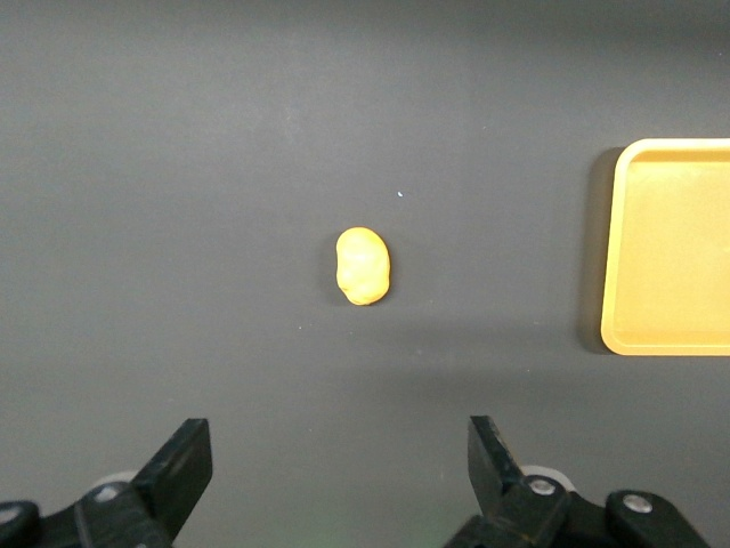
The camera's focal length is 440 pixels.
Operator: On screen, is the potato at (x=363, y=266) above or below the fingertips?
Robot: In the picture, the potato at (x=363, y=266) is above the fingertips.
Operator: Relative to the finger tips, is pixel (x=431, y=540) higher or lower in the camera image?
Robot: In the camera image, pixel (x=431, y=540) appears lower than the finger tips.
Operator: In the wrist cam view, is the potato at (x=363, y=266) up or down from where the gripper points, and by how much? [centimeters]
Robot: Nudge it 4.5 centimeters up.
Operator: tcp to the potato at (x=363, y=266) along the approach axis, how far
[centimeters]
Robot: Roughly 35.9 centimeters ahead of the tips.
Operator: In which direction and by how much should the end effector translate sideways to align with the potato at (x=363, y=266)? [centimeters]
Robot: I'd say 0.3 centimeters right.
